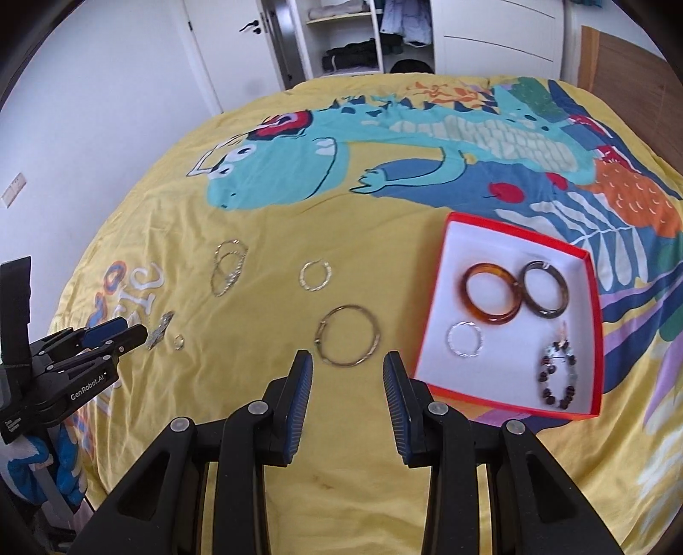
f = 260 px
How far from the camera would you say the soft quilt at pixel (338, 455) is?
The range from the camera to the soft quilt at pixel (338, 455) is 20.7 cm.
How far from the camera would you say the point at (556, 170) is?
The range from the camera to the point at (556, 170) is 35.9 cm.
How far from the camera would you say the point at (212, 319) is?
The range from the camera to the point at (212, 319) is 31.0 cm.
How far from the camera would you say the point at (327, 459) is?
The range from the camera to the point at (327, 459) is 20.6 cm.
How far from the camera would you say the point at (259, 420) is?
The range from the camera to the point at (259, 420) is 7.0 cm.
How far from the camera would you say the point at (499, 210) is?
The range from the camera to the point at (499, 210) is 31.2 cm.
